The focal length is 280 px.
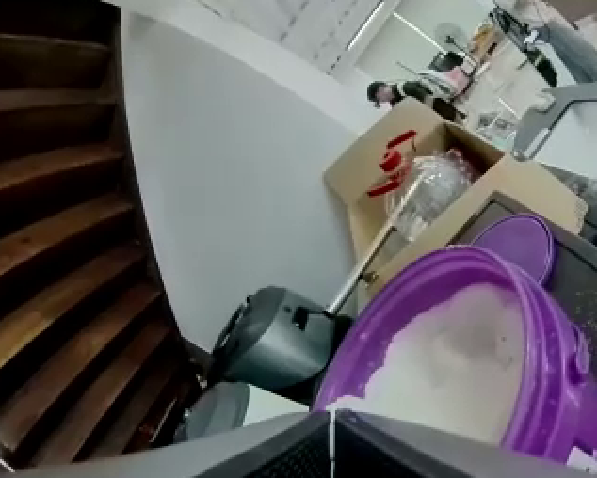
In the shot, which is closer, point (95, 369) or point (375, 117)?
point (95, 369)

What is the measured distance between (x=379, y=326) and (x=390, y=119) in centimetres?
122.7

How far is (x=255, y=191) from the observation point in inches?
58.15

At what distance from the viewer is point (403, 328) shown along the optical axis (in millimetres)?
201

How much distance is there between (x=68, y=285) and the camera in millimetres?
1151

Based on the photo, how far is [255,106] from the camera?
4.446ft

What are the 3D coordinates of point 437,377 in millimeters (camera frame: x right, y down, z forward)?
(90, 89, 157)

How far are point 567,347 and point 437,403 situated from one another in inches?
4.05

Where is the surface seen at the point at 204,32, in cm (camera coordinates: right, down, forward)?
(-52.8, -112.2, 138.5)

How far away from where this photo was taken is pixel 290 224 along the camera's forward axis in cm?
151.7

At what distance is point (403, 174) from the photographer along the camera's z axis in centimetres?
67.4

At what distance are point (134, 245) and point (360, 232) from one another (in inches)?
51.80

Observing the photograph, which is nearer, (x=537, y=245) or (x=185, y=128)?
(x=537, y=245)

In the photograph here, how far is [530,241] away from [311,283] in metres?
1.386

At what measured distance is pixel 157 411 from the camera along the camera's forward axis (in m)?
1.602

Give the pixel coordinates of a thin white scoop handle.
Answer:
[334, 445]

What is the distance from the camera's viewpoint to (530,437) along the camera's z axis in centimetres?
5.5

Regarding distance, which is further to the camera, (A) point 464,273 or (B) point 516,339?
(A) point 464,273
